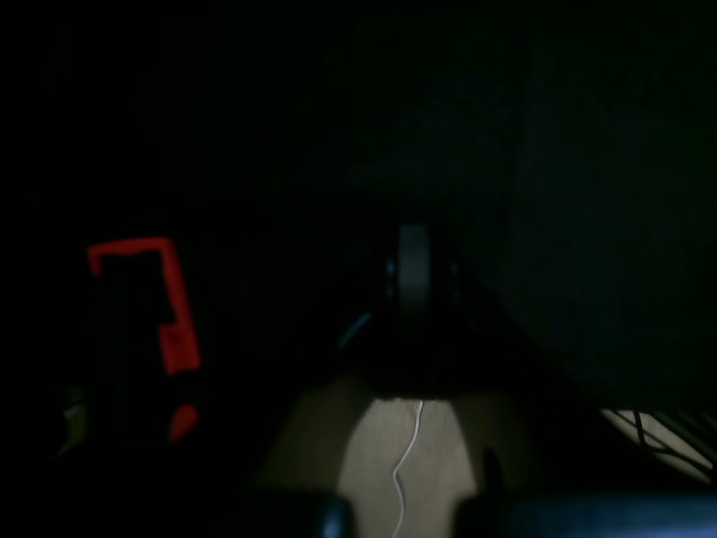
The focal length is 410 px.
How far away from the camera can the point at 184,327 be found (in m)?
0.169

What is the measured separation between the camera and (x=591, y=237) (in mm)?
165

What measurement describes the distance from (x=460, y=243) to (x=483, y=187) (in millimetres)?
25

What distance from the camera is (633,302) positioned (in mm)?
168

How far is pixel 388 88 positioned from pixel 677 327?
167 mm

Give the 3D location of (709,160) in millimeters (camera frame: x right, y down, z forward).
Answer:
(150, -47, 155)

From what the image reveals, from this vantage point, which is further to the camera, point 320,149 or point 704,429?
point 704,429

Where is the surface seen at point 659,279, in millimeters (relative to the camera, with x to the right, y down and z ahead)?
(135, 5, 166)

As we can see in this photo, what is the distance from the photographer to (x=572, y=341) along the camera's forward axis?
173 mm

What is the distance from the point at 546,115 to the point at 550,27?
3.3 centimetres

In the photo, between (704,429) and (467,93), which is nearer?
(467,93)

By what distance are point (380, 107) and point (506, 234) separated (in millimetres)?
73

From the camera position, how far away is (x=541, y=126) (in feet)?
0.518

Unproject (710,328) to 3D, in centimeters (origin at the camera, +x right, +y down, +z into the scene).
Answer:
(16.4, 2.8, 16.8)

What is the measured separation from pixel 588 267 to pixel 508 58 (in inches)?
3.67

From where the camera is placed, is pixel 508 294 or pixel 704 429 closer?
pixel 508 294

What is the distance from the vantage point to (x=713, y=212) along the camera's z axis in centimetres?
15.9

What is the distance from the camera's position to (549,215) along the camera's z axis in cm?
16.4

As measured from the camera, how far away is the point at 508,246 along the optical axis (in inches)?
6.60

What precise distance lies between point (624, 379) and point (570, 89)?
13.2 centimetres

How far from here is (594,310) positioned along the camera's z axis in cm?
17.0
